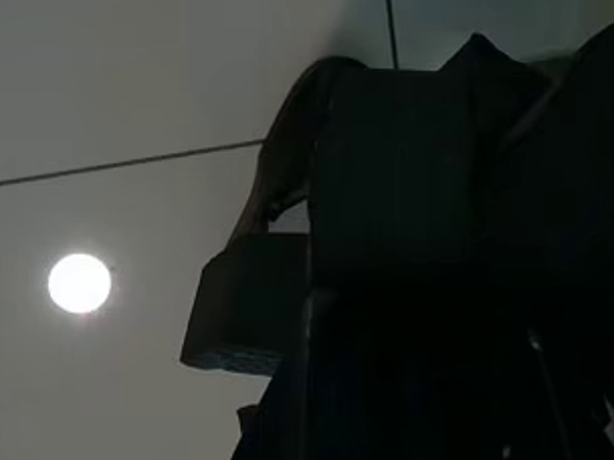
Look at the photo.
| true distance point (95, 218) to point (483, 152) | 53.3 centimeters |
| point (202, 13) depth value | 58.1 centimeters |
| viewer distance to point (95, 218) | 60.8 centimeters |
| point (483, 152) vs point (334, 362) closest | point (334, 362) |
